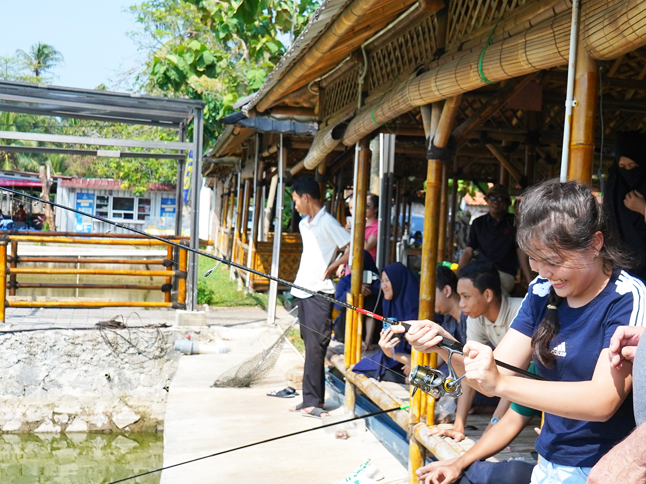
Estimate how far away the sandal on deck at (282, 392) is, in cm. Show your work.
Opposite edges: (266, 393), (297, 393)
Real span ≈ 29.9 cm
Span in pixels = 297 − 266 = 31 px
Focal length ≈ 760 px
Distance = focal length × real span / span in pixels = 760 × 29.9 / 31 = 733.0 cm
